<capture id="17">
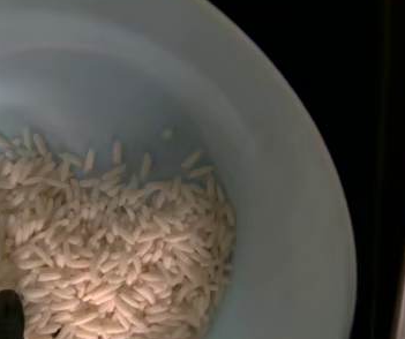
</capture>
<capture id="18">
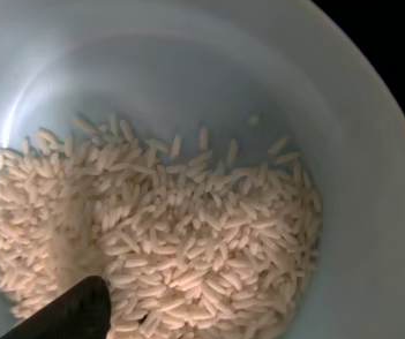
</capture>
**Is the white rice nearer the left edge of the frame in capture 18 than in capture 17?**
No.

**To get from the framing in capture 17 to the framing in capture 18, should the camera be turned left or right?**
Left.

